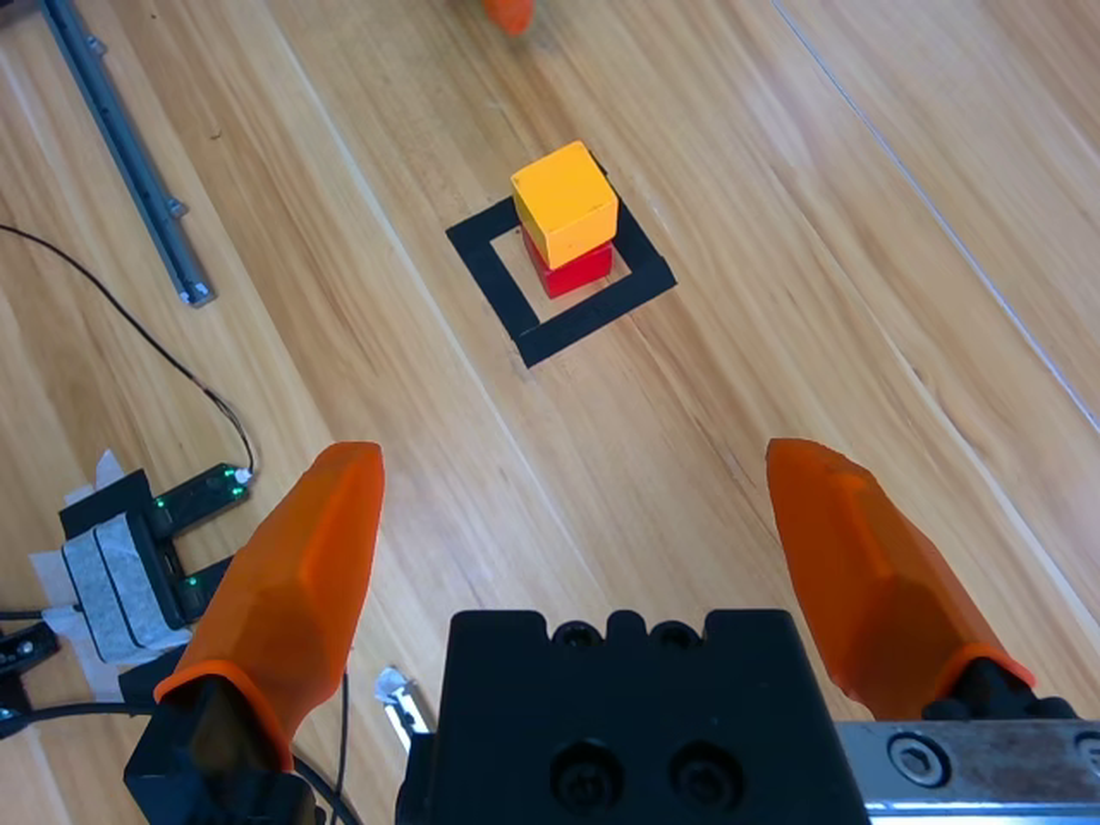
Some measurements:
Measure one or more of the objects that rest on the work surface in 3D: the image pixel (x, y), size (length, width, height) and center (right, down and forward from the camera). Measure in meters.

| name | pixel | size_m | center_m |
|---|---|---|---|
| black electronic device | [153, 521] | [0.109, 0.086, 0.019] | [-0.223, 0.057, 0.382] |

